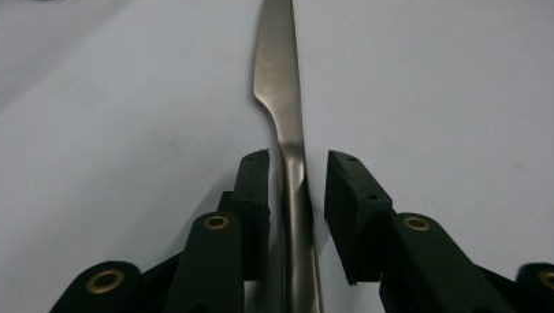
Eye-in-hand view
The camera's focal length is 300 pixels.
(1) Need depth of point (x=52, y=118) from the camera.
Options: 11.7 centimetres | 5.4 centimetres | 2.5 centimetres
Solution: 11.7 centimetres
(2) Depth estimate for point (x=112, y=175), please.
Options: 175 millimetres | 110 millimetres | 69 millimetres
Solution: 110 millimetres
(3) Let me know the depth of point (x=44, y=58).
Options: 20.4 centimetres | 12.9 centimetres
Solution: 12.9 centimetres
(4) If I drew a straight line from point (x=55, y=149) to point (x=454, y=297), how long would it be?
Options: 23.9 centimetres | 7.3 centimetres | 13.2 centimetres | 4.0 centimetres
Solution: 13.2 centimetres
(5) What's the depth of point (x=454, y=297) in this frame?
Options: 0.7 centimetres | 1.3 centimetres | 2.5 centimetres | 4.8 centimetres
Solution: 4.8 centimetres
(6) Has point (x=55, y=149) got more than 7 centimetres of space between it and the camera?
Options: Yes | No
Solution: Yes
